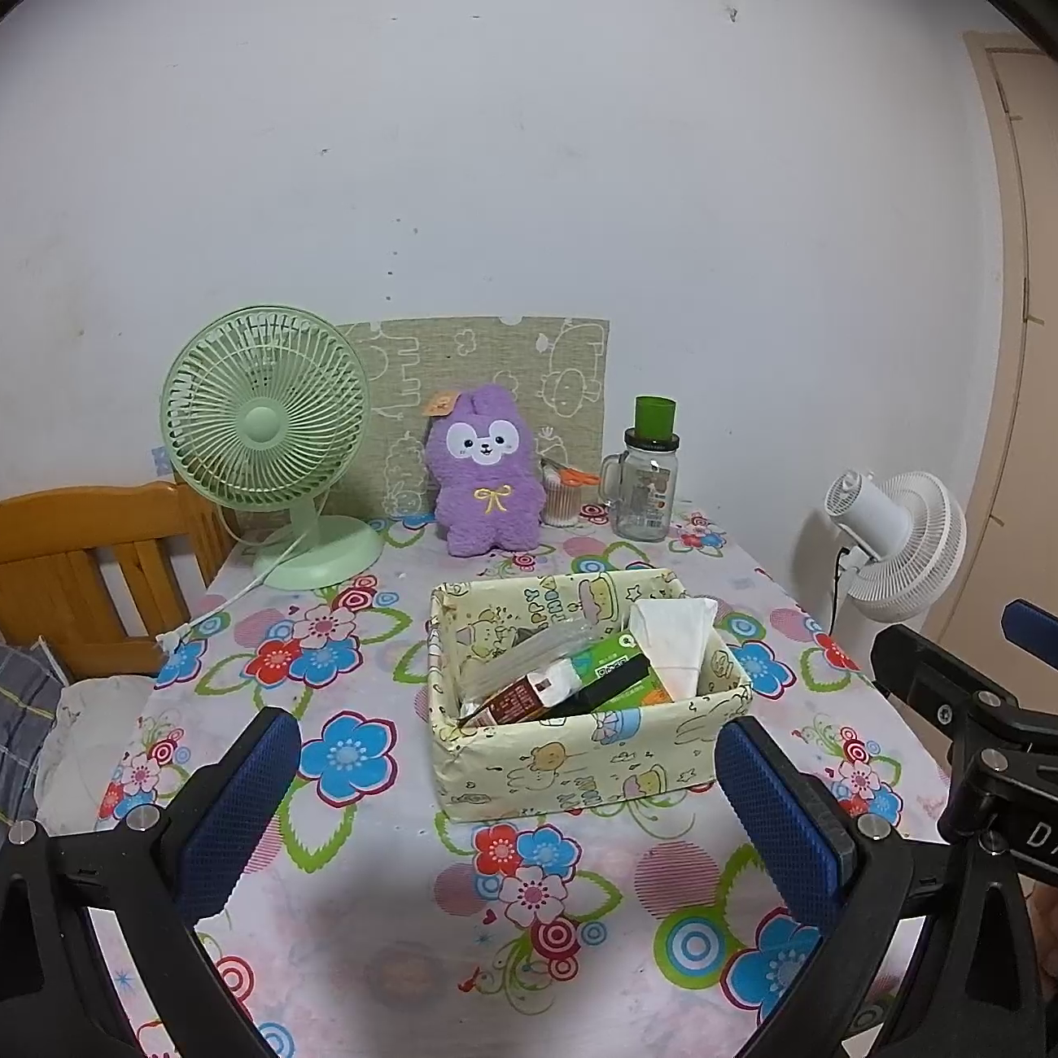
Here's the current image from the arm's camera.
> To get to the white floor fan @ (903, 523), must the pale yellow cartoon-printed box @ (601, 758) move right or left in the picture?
right
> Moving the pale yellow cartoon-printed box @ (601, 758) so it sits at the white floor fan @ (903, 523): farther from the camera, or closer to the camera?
farther
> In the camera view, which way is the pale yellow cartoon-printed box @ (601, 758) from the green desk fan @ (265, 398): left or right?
right
